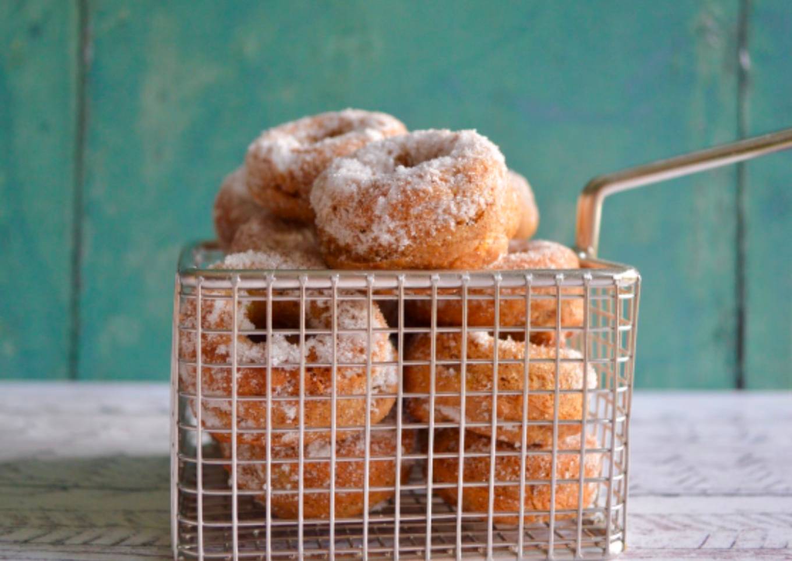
How long do you think the donut hole near (420, 155) is, in mm? Roughly is fine. Format: JSON
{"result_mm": 17}
Find the true width of the stack of donut near (385, 229). [mm] Roughly is fine. Format: JSON
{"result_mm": 114}
The stack of donut near (385, 229) and the basket rim near (402, 277): distance, in mm? Roughly is fine. Format: JSON
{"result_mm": 20}
